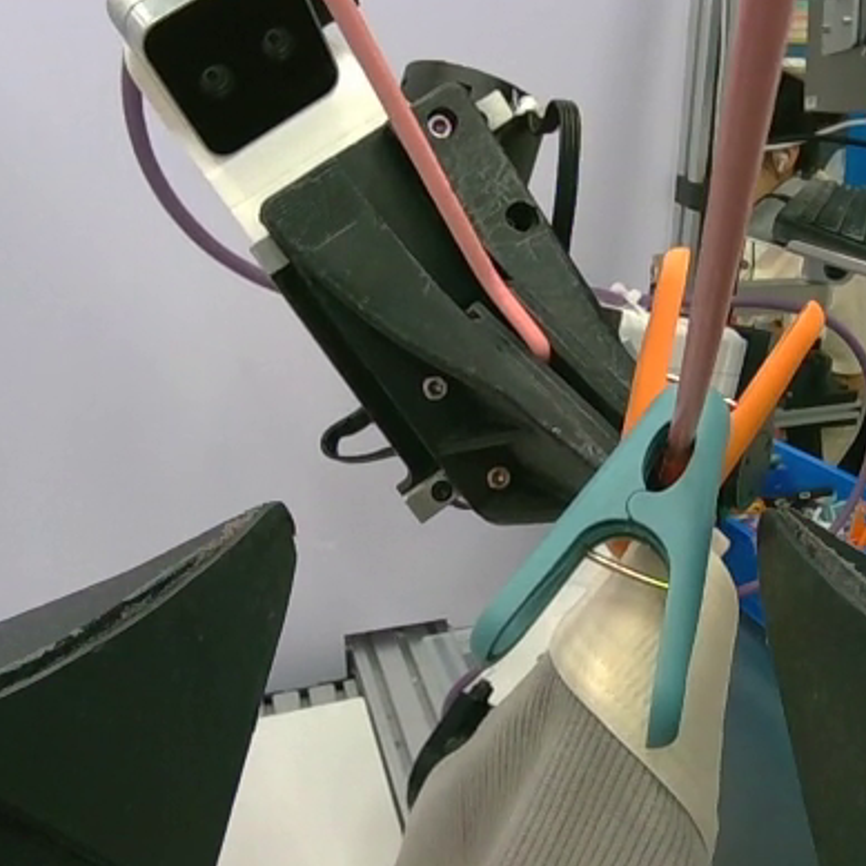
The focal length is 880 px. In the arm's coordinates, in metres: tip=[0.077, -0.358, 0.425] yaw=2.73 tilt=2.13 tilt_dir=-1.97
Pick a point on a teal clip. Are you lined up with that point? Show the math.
Teal clip: pixel (673, 517)
Going straight down, the gripper lands at: (526, 583)
Error right in the image ≈ 0.023 m
Error up in the image ≈ -0.011 m (measured in the arm's xy plane; from this camera angle, the point appears above the landing spot)
Image right, in the arm's axes = (cos(yaw), sin(yaw)) = (cos(2.73), sin(2.73)) = (-0.916, 0.400)
Image up, in the arm's axes = (-sin(yaw), cos(yaw)) = (-0.400, -0.916)
Move = error right × image right + error up × image up = 0.023 × (-0.916, 0.400) + (-0.011) × (-0.400, -0.916) = (-0.017, 0.019) m
Goal = tip + move = (0.077, -0.358) + (-0.017, 0.019) = (0.060, -0.339) m
Distance to move = √((-0.017)² + 0.019²) = 0.025 m
Lined up (within 0.02 m)? 0.025 ≥ 0.02, so no
